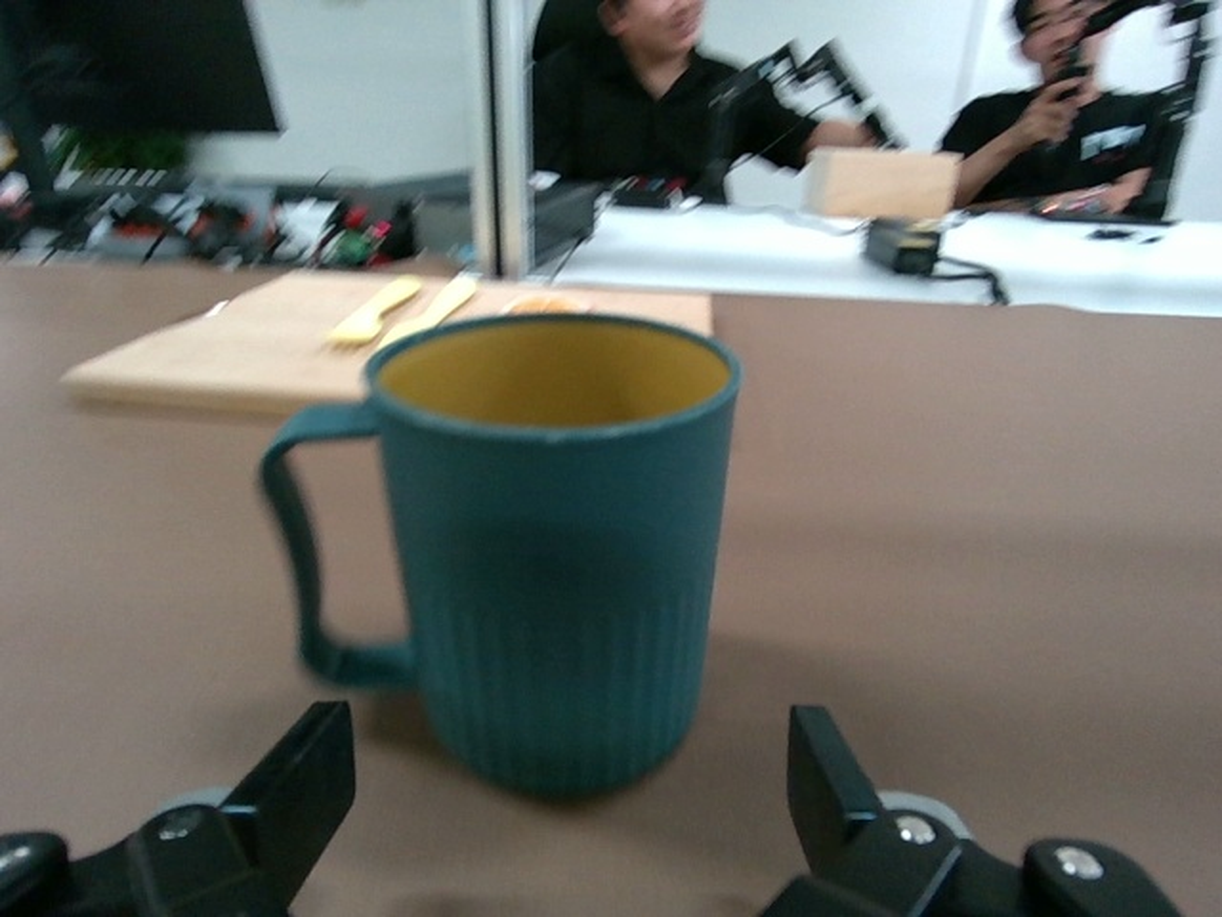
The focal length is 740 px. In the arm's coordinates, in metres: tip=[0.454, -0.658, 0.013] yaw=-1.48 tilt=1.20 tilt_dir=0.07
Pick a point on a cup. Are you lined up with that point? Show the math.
Cup: at (554, 447)
Spot straight below the gripper: (570, 746)
Error right in the image ≈ -0.004 m
Error up in the image ≈ 0.001 m
Image right, in the arm's axes = (cos(yaw), sin(yaw)) = (cos(-1.48), sin(-1.48)) = (0.091, -0.996)
Image up, in the arm's axes = (-sin(yaw), cos(yaw)) = (0.996, 0.091)
Move = error right · image right + error up · image up = -0.004 · (0.091, -0.996) + 0.001 · (0.996, 0.091) = (0.001, 0.004) m
Target = tip + move = (0.454, -0.658) + (0.001, 0.004) = (0.455, -0.654) m
Length of the move = √(0.001² + 0.004²) = 0.004 m
Lined up (within 0.02 m)? 0.004 < 0.02, so yes
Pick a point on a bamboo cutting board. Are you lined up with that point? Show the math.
Bamboo cutting board: at (256, 358)
Spot straight below the gripper: (570, 746)
Error right in the image ≈ -0.184 m
Error up in the image ≈ 0.269 m
Image right, in the arm's axes = (cos(yaw), sin(yaw)) = (cos(-1.48), sin(-1.48)) = (0.091, -0.996)
Image up, in the arm's axes = (-sin(yaw), cos(yaw)) = (0.996, 0.091)
Move = error right · image right + error up · image up = -0.184 · (0.091, -0.996) + 0.269 · (0.996, 0.091) = (0.251, 0.208) m
Target = tip + move = (0.454, -0.658) + (0.251, 0.208) = (0.705, -0.450) m
Length of the move = √(0.251² + 0.208²) = 0.326 m
Lined up (within 0.02 m)? 0.326 ≥ 0.02, so no
